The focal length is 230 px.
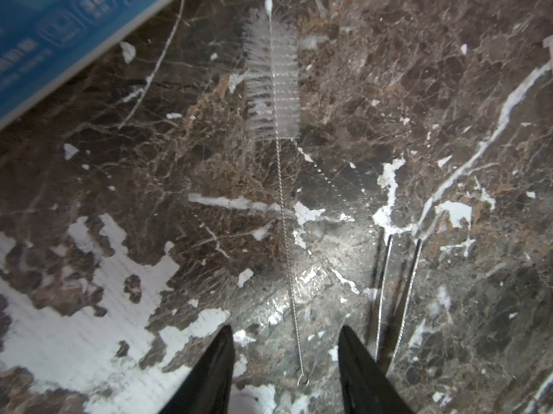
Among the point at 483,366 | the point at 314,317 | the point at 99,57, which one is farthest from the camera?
the point at 483,366

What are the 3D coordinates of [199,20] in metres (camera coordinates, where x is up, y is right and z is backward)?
(0.085, -0.037, -0.114)

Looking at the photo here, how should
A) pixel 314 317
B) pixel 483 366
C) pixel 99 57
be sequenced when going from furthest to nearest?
pixel 483 366, pixel 314 317, pixel 99 57

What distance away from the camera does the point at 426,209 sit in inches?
5.55

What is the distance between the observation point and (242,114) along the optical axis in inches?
4.79

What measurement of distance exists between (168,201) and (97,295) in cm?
5.9

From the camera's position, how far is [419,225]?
0.142 metres

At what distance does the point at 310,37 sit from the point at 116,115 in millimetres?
104

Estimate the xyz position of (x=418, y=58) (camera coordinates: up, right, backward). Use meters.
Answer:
(0.079, 0.081, -0.128)

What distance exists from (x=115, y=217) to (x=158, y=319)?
5.7 cm

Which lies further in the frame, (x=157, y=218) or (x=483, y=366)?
(x=483, y=366)

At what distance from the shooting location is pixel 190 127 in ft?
0.393

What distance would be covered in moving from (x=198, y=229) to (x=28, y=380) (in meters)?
0.116

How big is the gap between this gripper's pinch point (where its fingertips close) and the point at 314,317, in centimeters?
5.3

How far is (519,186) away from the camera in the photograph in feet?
0.481

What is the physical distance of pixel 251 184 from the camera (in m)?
0.127

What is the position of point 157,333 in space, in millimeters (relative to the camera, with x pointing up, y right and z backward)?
(-66, -66, -131)

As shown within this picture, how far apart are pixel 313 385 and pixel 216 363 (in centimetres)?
10.4

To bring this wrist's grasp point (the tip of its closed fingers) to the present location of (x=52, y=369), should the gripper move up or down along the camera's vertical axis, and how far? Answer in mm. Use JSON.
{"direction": "down", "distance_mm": 30}

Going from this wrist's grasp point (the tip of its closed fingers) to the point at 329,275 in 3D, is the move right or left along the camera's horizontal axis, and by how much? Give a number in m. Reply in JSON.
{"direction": "right", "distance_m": 0.029}

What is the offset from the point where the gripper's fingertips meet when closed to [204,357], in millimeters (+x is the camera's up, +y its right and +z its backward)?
(5, -26, 17)

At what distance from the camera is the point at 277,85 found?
0.122m

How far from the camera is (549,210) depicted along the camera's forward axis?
15.2 cm

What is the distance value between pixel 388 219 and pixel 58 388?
0.204 metres

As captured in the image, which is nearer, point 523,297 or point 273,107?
point 273,107

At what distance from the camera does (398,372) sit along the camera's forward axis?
0.504 ft

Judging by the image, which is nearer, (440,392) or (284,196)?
(284,196)
